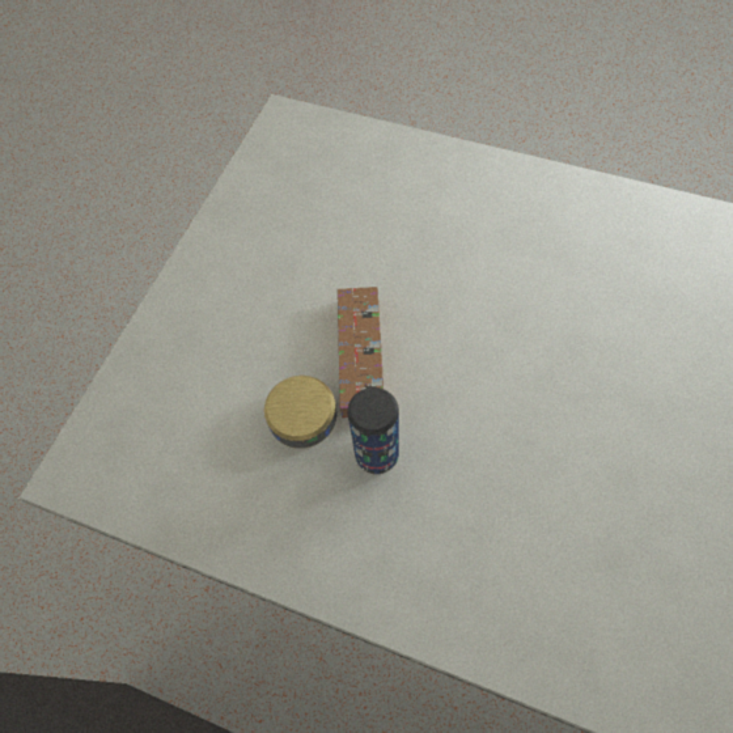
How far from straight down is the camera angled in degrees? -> 28 deg
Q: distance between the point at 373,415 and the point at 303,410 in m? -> 0.141 m
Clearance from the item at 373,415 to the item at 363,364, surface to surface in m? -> 0.022 m
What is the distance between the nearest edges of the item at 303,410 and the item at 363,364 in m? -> 0.006 m
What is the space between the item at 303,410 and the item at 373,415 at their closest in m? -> 0.035 m
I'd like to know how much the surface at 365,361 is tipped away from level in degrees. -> 0 deg
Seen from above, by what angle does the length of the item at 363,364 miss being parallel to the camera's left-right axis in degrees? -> 88 deg
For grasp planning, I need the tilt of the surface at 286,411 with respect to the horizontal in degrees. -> 0 deg
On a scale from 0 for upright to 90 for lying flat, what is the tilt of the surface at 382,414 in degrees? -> 90 deg
